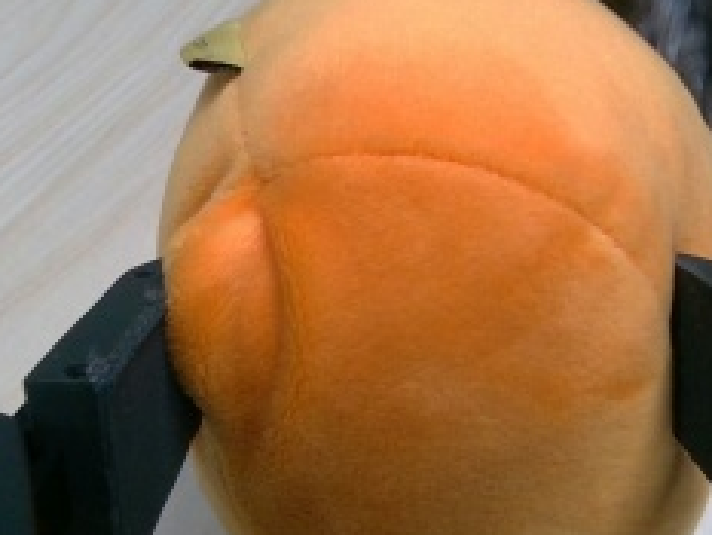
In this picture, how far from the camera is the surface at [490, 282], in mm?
70 millimetres.
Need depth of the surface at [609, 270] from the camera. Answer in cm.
7.0 centimetres.
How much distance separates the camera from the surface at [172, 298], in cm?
7.8 centimetres.
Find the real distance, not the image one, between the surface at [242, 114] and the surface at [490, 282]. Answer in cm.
3.6 centimetres.
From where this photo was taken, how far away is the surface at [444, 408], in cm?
7.0 centimetres.
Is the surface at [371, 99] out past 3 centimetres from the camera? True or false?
True.
